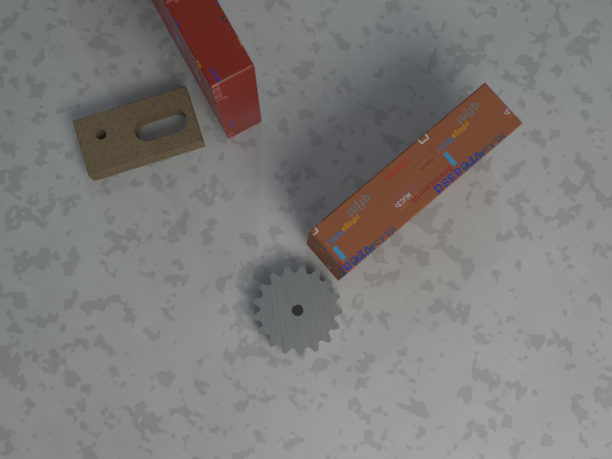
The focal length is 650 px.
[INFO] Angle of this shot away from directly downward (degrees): 8
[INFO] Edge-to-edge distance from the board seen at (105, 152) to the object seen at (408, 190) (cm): 9
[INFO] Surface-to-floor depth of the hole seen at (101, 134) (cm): 1
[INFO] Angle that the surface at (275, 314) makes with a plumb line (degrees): 90
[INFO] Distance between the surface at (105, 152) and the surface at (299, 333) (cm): 16
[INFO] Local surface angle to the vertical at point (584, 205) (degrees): 90
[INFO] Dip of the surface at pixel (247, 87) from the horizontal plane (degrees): 90
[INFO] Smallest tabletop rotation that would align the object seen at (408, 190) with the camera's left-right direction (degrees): 41
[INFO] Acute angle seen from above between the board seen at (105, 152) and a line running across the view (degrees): 18
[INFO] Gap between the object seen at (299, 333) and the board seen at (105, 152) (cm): 9
